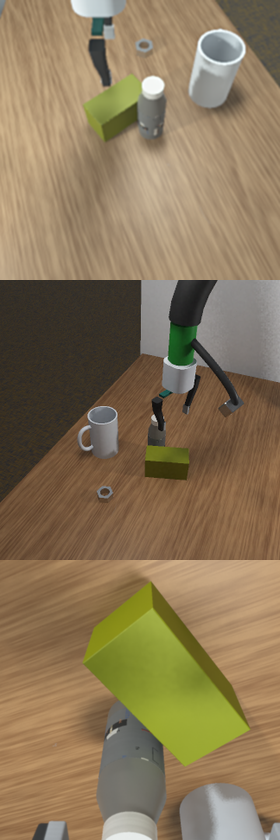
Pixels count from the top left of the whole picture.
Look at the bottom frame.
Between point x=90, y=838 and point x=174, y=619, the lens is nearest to point x=174, y=619.
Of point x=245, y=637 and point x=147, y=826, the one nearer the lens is point x=147, y=826.
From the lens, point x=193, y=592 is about 23.4 cm away.
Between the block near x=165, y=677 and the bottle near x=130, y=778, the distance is 6.1 cm.
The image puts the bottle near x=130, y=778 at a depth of 20.3 cm.
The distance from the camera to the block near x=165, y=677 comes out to 20.3 cm.
